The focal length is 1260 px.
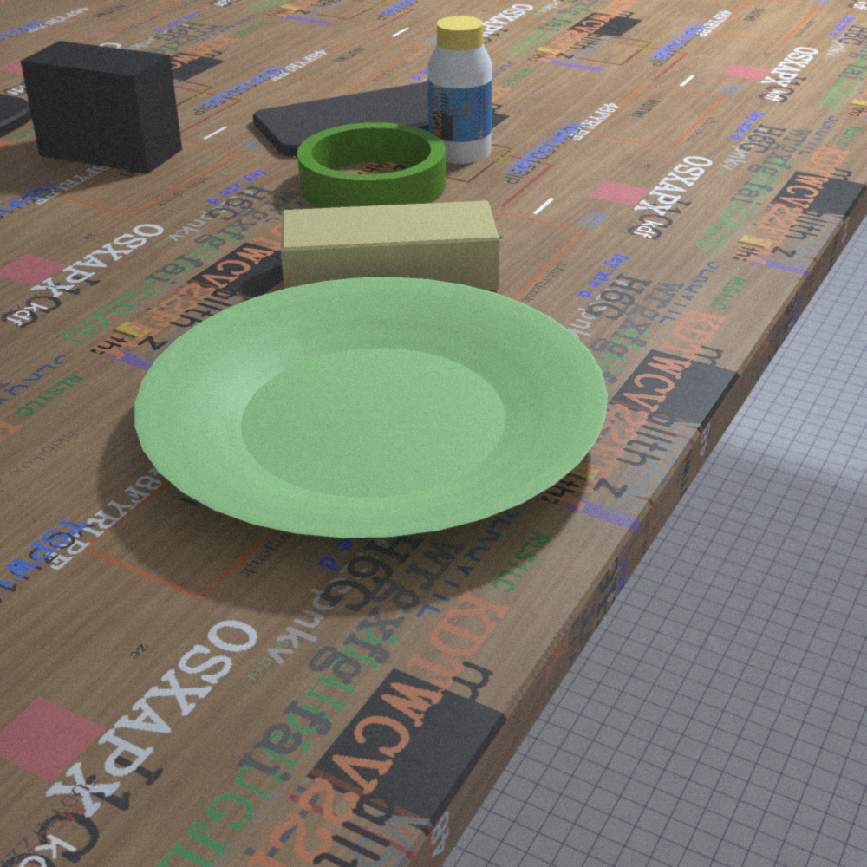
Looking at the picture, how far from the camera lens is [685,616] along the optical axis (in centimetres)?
164.6

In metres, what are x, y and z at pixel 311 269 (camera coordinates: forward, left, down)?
(0.676, 0.065, -0.088)

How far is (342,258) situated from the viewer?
67.4 centimetres

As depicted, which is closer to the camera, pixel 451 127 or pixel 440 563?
pixel 440 563

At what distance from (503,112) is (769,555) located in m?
1.009

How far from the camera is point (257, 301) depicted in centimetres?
64.7

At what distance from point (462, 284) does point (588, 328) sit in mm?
70

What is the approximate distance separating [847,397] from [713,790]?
0.875 metres

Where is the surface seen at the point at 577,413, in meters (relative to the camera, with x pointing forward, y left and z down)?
(0.566, -0.065, -0.009)

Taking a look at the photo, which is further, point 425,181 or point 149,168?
point 149,168

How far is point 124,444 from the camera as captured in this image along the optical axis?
57.9cm

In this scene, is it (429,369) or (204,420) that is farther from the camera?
(429,369)

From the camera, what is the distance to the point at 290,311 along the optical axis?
0.647 metres

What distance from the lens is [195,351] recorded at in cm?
61.3

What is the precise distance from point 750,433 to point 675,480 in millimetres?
1468

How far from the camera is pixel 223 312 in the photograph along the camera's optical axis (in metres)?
0.638

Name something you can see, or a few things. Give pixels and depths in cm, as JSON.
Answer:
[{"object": "bottle", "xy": [460, 90], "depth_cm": 81.1}]

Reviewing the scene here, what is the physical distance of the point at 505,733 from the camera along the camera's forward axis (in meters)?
0.445
